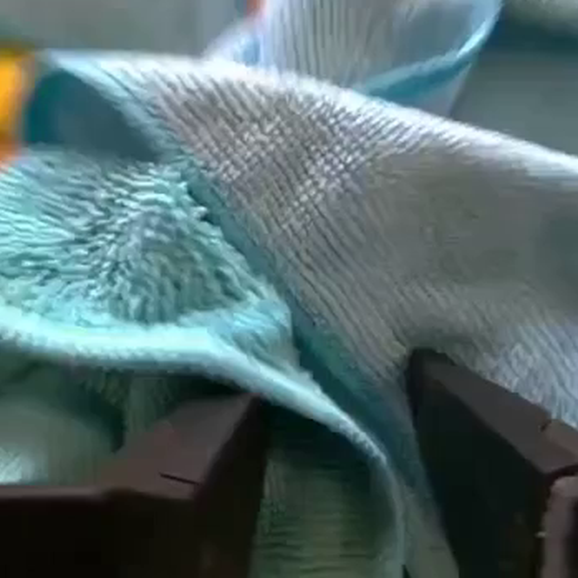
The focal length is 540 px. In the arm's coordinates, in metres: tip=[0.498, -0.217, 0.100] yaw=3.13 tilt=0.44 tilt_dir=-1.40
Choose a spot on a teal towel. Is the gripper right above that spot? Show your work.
Teal towel: at (328, 371)
Where the gripper would land: (348, 373)
Error right in the image ≈ -0.004 m
Error up in the image ≈ 0.002 m
Image right, in the arm's axes = (cos(yaw), sin(yaw)) = (cos(3.13), sin(3.13)) = (-1.000, 0.012)
Image up, in the arm's axes = (-sin(yaw), cos(yaw)) = (-0.012, -1.000)
Move = error right · image right + error up · image up = -0.004 · (-1.000, 0.012) + 0.002 · (-0.012, -1.000) = (0.004, -0.002) m
Target = tip + move = (0.498, -0.217) + (0.004, -0.002) = (0.502, -0.219) m
Distance to move = √(0.004² + (-0.002)²) = 0.004 m
Lined up (within 0.02 m)? 0.004 < 0.02, so yes
